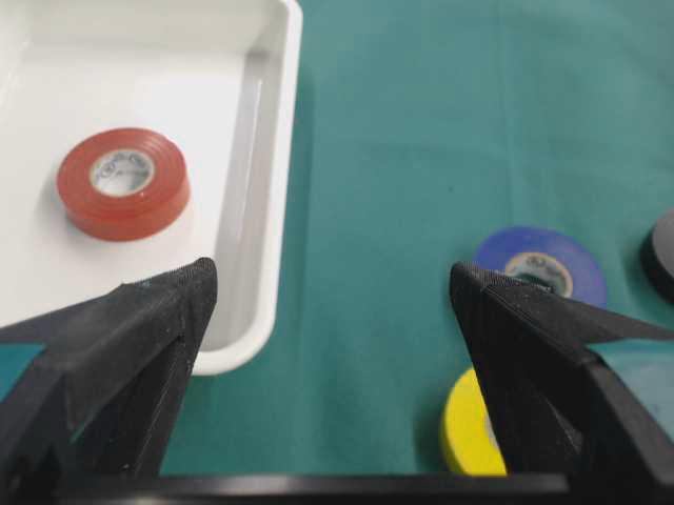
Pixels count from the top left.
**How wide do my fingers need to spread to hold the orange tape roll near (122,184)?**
7.1 centimetres

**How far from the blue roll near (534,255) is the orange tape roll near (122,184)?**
24.9 centimetres

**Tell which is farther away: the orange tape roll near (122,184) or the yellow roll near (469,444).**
The orange tape roll

